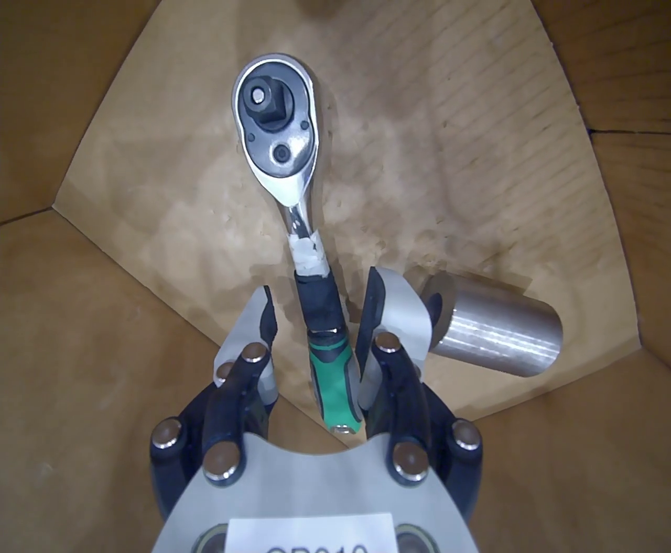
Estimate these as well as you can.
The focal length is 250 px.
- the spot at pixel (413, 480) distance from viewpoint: 5.7 cm
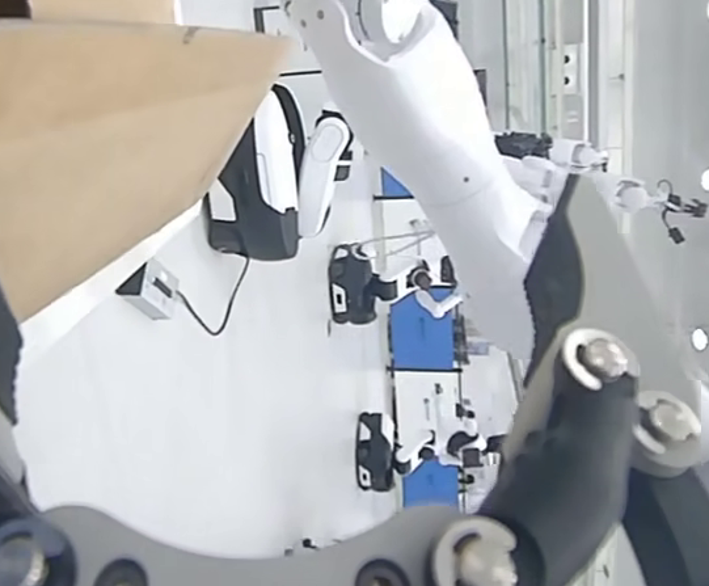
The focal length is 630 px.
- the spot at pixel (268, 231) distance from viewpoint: 238.8 cm
